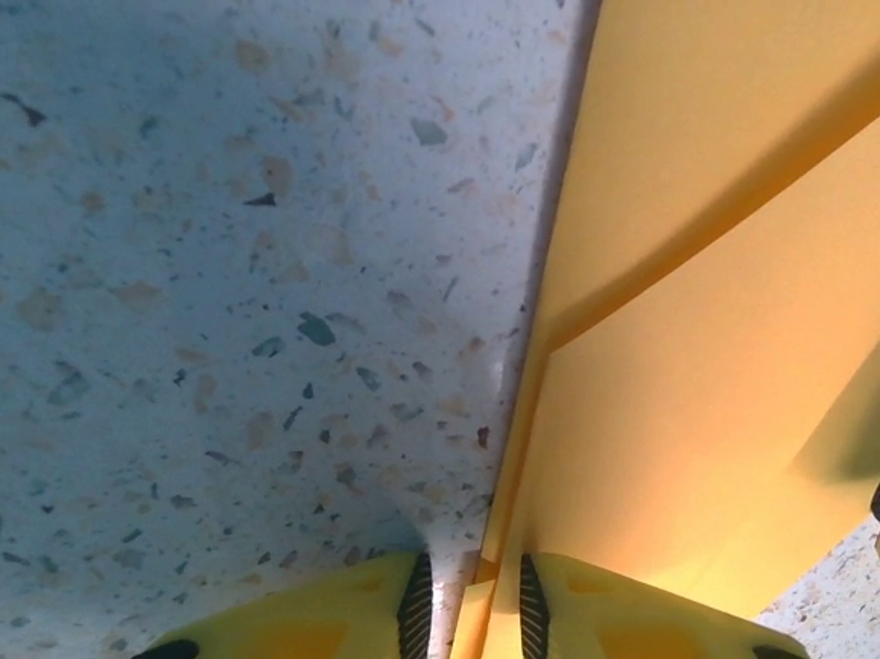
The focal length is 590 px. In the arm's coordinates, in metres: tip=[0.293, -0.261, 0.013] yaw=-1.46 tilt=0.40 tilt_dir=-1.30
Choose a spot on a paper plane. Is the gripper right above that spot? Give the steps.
Paper plane: pixel (712, 381)
Spot straight below the gripper: (468, 569)
Offset right in the image ≈ 0.042 m
Offset up in the image ≈ 0.026 m
Image right, in the arm's axes = (cos(yaw), sin(yaw)) = (cos(-1.46), sin(-1.46)) = (0.111, -0.994)
Image up, in the arm's axes = (-sin(yaw), cos(yaw)) = (0.994, 0.111)
Move = offset right × image right + offset up × image up = 0.042 × (0.111, -0.994) + 0.026 × (0.994, 0.111) = (0.031, -0.039) m
Goal = tip + move = (0.293, -0.261) + (0.031, -0.039) = (0.324, -0.300) m
Length of the move = √(0.031² + (-0.039)²) = 0.050 m
Lined up (within 0.02 m)? 0.050 ≥ 0.02, so no
